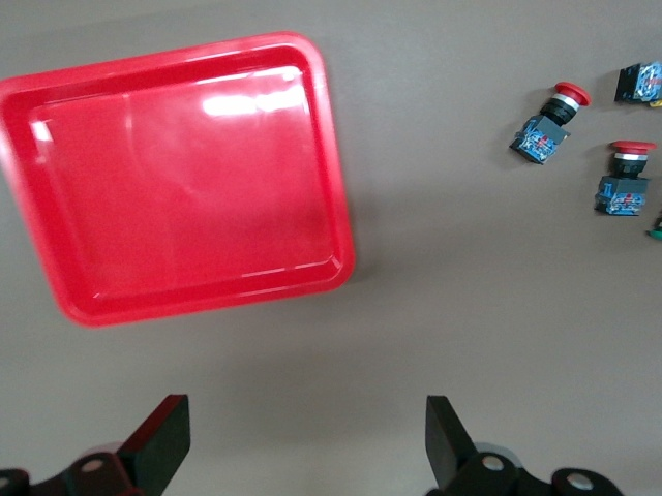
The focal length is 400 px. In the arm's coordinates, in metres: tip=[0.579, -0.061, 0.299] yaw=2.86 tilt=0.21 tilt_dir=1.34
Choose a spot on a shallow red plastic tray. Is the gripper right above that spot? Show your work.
Shallow red plastic tray: pixel (176, 180)
Going straight down, the gripper lands at: (321, 230)
Offset right in the picture: about -0.154 m
Offset up in the picture: about 0.061 m
Picture right, in the arm's axes = (cos(yaw), sin(yaw)) = (cos(2.86), sin(2.86)) = (-0.961, 0.278)
Picture up, in the arm's axes = (-sin(yaw), cos(yaw)) = (-0.278, -0.961)
Move = offset right * picture right + offset up * picture up = -0.154 * (-0.961, 0.278) + 0.061 * (-0.278, -0.961) = (0.131, -0.101) m
Goal = tip + move = (0.579, -0.061) + (0.131, -0.101) = (0.710, -0.162) m
Length of the move = sqrt(0.131^2 + (-0.101)^2) = 0.165 m
Lined up (within 0.02 m)? 0.165 >= 0.02, so no
